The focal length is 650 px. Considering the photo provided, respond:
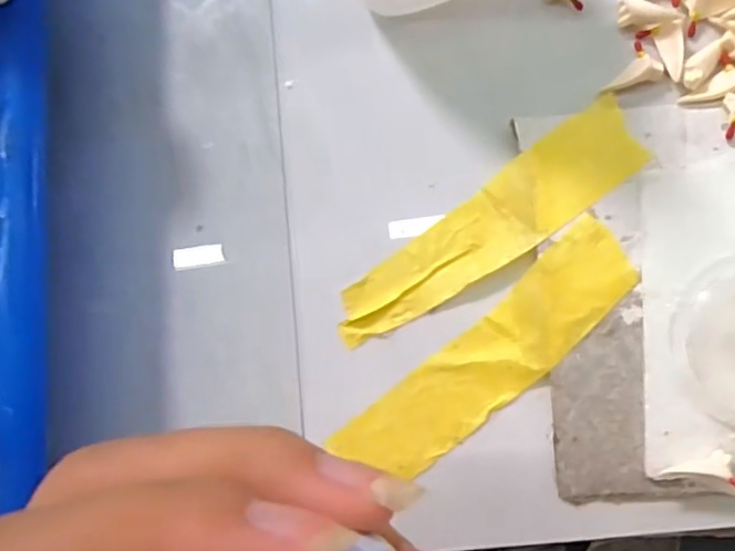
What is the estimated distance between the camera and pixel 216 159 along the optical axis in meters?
0.175

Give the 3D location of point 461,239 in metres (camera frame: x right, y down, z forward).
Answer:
(0.023, -0.009, 0.158)

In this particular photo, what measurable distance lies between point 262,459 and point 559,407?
7.6 cm

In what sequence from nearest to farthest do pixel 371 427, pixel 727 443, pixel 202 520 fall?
pixel 202 520 < pixel 727 443 < pixel 371 427

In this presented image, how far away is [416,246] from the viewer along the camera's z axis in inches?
6.34

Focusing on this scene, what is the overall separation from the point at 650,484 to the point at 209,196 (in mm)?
128

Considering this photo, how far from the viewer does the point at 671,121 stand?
14.8 cm

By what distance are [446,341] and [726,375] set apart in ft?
0.208

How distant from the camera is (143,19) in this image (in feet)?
0.602

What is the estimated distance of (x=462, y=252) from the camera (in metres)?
0.157

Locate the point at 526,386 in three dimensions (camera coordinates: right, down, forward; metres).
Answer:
(0.038, 0.026, 0.150)

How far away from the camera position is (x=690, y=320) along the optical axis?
0.138 meters

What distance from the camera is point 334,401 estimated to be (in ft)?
0.523

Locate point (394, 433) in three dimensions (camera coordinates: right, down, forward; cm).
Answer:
(0.7, 3.8, 15.5)

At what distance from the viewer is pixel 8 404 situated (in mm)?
146

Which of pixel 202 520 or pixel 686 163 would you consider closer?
pixel 202 520

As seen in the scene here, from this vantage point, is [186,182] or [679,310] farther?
[186,182]

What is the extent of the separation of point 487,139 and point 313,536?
0.347ft

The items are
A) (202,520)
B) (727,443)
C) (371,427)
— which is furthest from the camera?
(371,427)

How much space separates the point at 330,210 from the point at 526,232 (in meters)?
0.049

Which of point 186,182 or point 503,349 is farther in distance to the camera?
point 186,182

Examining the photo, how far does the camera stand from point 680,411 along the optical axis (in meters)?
0.137

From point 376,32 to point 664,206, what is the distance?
3.35 inches
